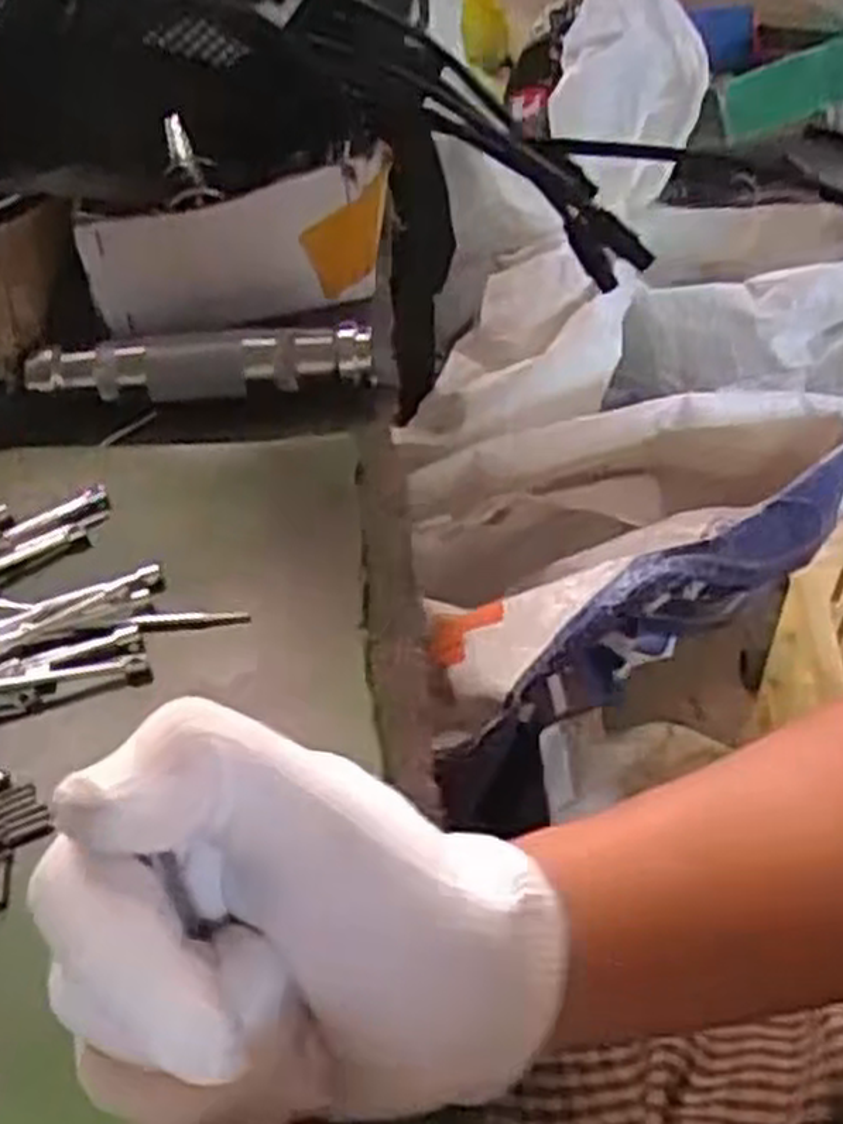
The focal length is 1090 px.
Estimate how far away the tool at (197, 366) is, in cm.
44.3
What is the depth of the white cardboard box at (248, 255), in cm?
45.8
